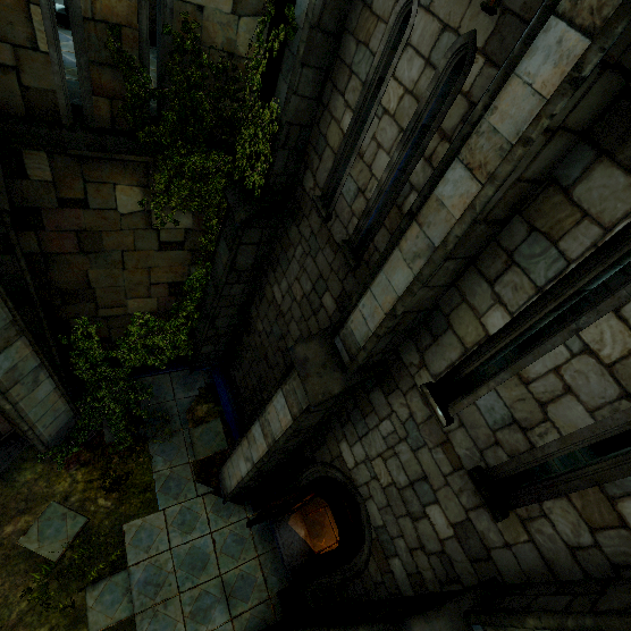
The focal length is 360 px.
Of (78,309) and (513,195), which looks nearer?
(513,195)

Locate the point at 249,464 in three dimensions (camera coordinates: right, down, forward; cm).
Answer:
(-123, 282, 679)

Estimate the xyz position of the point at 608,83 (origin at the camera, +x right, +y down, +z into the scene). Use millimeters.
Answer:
(1740, -1368, 2127)

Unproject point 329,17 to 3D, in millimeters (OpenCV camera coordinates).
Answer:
(181, -3512, 4426)

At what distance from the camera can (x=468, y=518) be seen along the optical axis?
366 cm

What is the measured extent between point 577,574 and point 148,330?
866 centimetres

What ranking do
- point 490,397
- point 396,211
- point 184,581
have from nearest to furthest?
1. point 490,397
2. point 396,211
3. point 184,581

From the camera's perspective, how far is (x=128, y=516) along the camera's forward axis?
7.52 meters

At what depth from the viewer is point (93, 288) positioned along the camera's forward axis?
24.0 ft

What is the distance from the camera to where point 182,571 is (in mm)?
7202

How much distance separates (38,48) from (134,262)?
345 centimetres

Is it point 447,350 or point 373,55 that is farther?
point 373,55

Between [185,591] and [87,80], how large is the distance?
28.5 ft

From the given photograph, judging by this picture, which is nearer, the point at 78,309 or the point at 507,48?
the point at 507,48

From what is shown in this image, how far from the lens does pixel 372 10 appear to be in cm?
411

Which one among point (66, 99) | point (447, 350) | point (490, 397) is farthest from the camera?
point (66, 99)

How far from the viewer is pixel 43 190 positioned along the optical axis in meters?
5.70

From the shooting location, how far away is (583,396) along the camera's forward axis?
2.59m

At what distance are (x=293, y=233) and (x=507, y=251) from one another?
395 cm

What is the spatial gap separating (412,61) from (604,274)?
9.00 ft

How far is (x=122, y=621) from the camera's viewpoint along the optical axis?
6588 mm

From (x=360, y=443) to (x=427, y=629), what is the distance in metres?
2.21

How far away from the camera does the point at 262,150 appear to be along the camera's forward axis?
568cm
